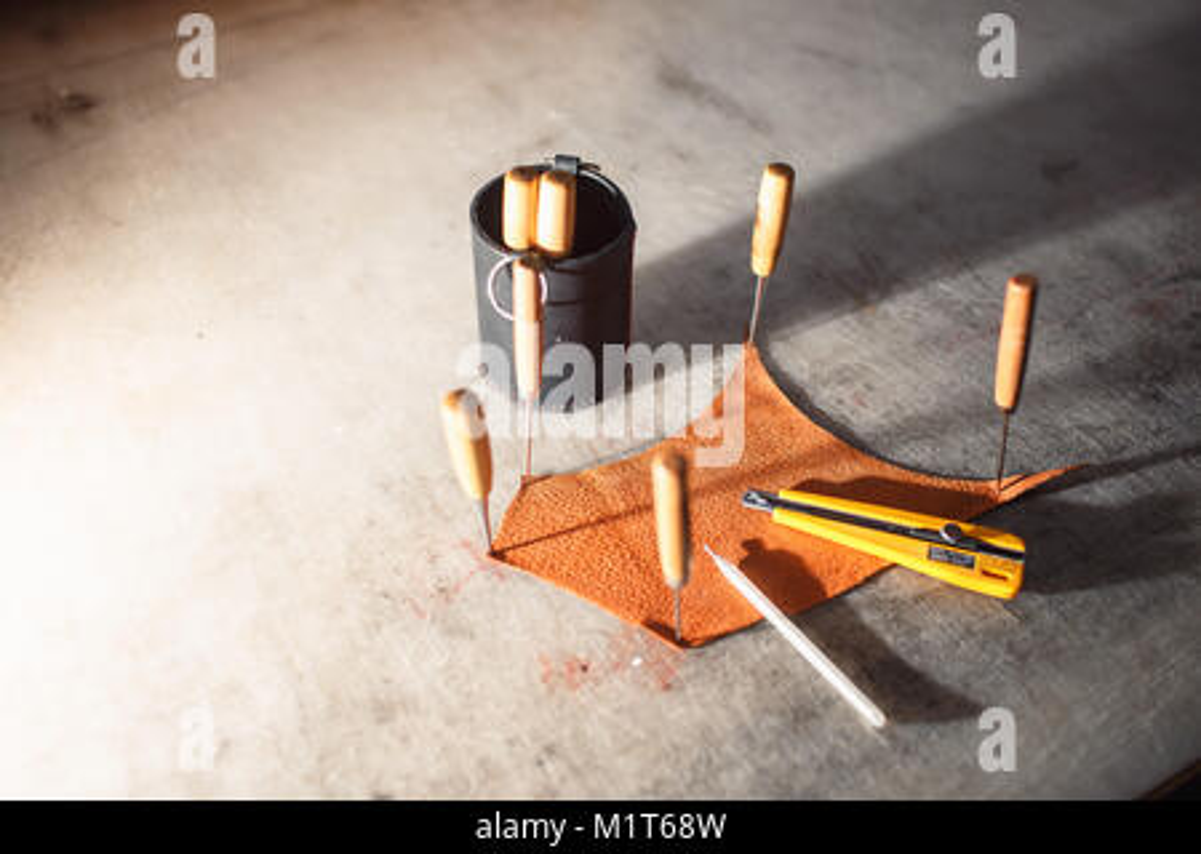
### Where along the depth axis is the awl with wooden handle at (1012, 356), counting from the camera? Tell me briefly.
84.6 cm.

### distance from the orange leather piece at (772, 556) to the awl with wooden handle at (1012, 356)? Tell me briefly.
Around 17.7 cm.

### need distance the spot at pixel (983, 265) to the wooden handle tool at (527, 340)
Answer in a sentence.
I'd say 40.5 cm.

